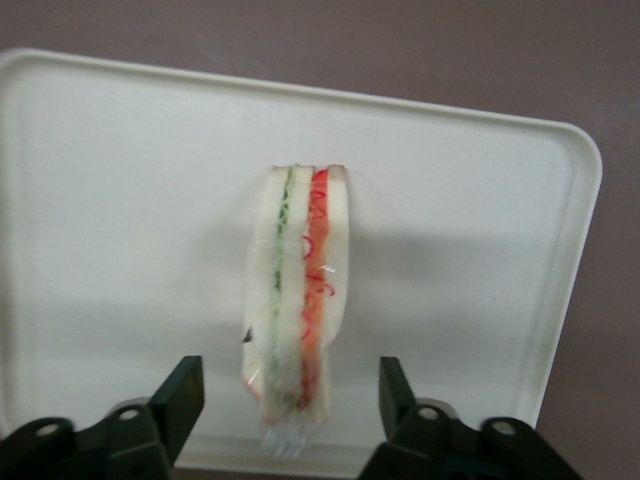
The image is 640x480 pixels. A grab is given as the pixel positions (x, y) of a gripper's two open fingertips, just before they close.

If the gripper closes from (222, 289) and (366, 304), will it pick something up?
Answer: Yes

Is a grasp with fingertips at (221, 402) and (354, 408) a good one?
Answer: No

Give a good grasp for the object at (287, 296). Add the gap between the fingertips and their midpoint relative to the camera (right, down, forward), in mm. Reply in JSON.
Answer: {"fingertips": [[228, 290], [360, 299]], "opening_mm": 73, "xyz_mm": [-15, 27, 215]}

